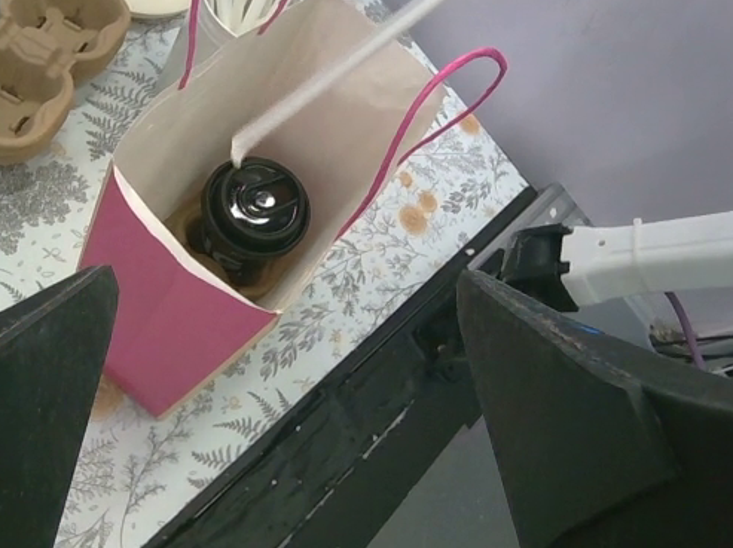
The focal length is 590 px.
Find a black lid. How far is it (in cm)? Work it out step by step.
Position in the image: (253, 202)
Endpoints: (208, 181), (305, 230)
Size in the image = √((305 - 208)² + (230 - 181)²) = 109 px
Actual size ≈ 8.7 cm
Distance from the camera = focal length · actual size / size in the image = 590 · 8.7 / 109 = 47.1 cm
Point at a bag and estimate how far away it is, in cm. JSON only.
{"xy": [185, 325], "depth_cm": 31.5}
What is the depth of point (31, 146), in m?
0.46
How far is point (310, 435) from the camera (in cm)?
53.4
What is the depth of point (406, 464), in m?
0.56
